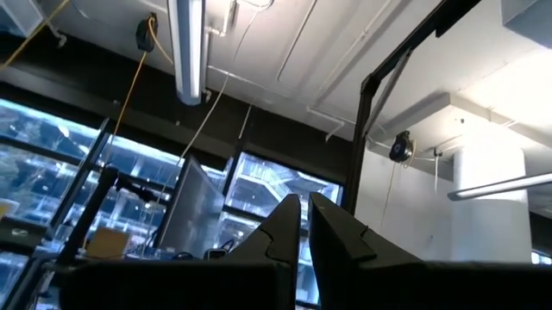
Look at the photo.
Question: What's the camera depth reading for the spot at x=101, y=77?
[A] 6.9 meters
[B] 3.3 meters
[C] 14.4 meters
[D] 1.6 meters
Answer: B

Question: Tell me which of the spot at x=140, y=193 and the spot at x=245, y=191 is more distant from the lens.
[A] the spot at x=140, y=193
[B] the spot at x=245, y=191
Answer: B

Question: What's the camera depth reading for the spot at x=237, y=221?
[A] 5.6 meters
[B] 1.3 meters
[C] 2.1 meters
[D] 3.5 meters
Answer: D

